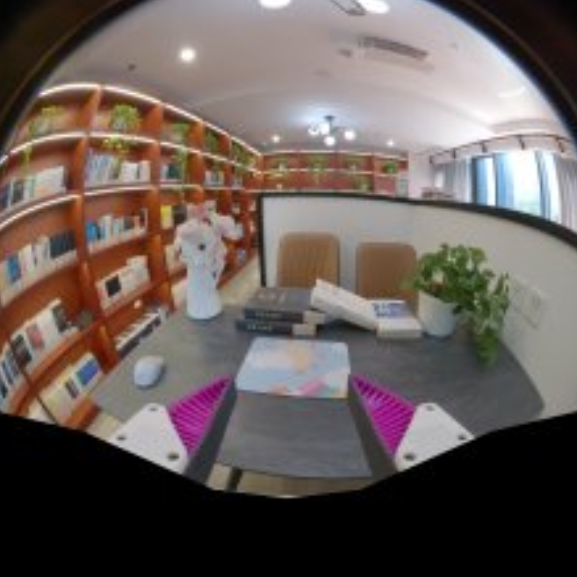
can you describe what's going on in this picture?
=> it's a wide, fisheye view of a room that looks like a library or study, with wooden shelves full of books along the left. a grey table in front holds some books, a vase of flowers, a leafy plant and a few other items, with two brown chairs behind it. the purple and white jaws of a gripper poke in from the bottom.
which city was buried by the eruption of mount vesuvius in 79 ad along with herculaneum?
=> it was pompeii that was buried along with herculaneum.
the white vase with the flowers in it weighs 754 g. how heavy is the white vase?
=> the white vase weighs 754 g.
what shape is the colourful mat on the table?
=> a rectangle with rounded corners
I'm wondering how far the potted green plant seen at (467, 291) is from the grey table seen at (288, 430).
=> ~0.542 metres
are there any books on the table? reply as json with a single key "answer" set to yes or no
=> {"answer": "yes"}
